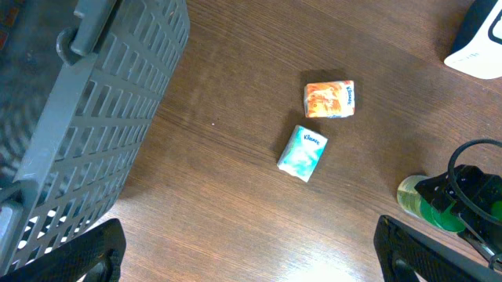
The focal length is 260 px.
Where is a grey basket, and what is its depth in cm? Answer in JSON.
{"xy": [108, 89], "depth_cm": 21.5}
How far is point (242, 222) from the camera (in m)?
0.425
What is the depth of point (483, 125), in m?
0.431
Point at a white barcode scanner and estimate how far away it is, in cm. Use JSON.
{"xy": [474, 58], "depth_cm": 38.2}
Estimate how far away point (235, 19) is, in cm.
41.4
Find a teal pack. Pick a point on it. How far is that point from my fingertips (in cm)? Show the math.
Where the fingertips would meet: pixel (249, 231), depth ≈ 9.5 cm
Teal pack: pixel (303, 150), depth ≈ 39.2 cm
Ahead = object depth - fingertip depth = 39.2 - 9.5 = 29.7 cm
Right of the fingertips ≈ 8.1 cm
Down from the fingertips ≈ -2.1 cm
Distance = √(ahead² + right² + down²) = √(29.7² + 8.1² + (-2.1)²) = 30.9 cm
